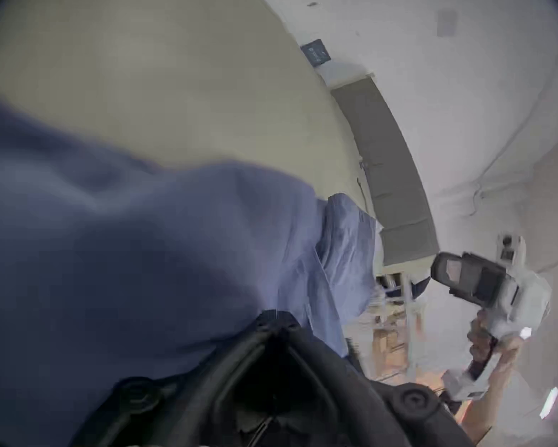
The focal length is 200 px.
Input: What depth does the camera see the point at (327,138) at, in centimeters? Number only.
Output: 48.1
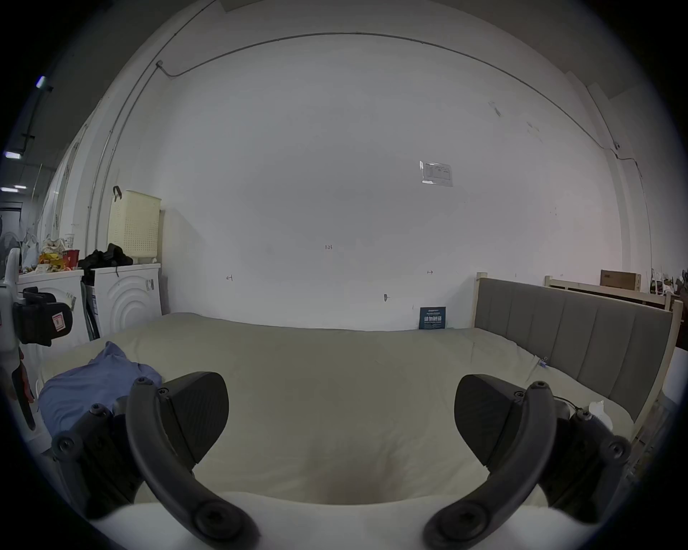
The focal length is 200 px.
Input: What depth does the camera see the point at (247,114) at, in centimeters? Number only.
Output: 109.7
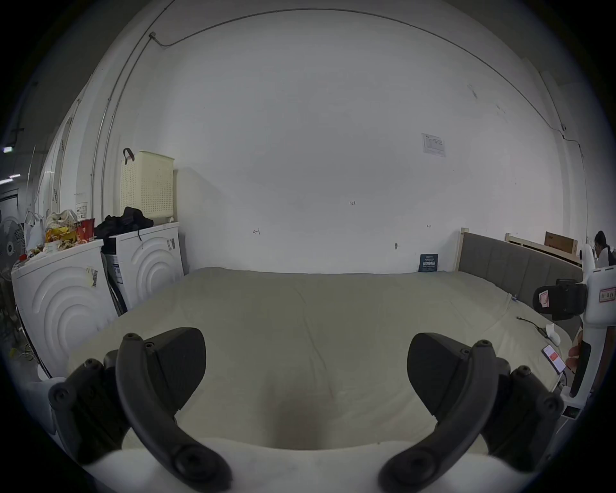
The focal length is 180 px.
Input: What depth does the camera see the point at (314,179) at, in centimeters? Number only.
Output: 113.3
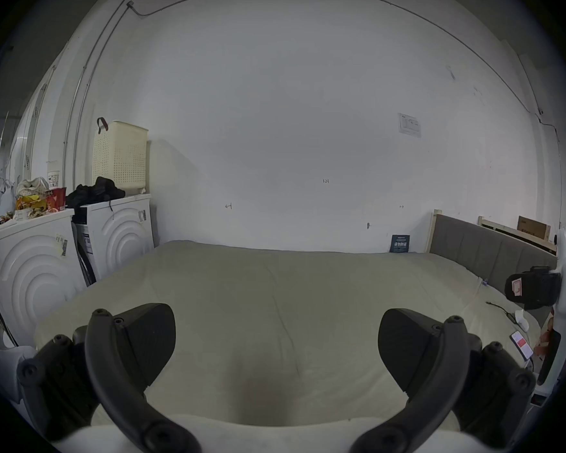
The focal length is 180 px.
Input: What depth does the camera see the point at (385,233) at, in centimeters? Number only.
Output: 122.2
